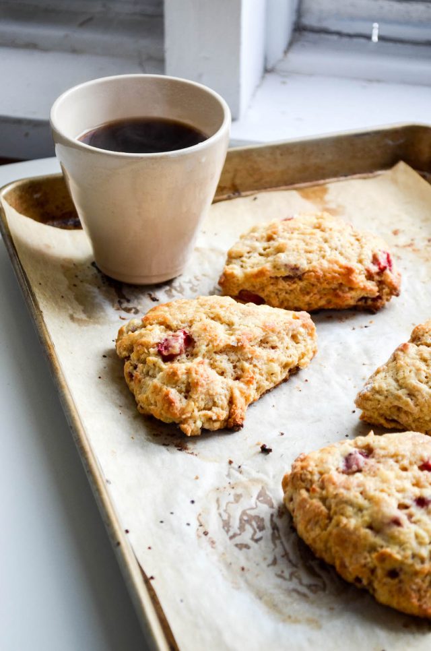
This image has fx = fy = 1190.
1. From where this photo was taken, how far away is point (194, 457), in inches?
~19.6 in
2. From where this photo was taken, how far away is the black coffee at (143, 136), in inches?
~22.9 in
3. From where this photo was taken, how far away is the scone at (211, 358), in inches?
~20.6 in
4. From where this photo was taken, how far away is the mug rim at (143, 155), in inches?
~21.0 in
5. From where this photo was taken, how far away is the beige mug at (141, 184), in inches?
~21.4 in
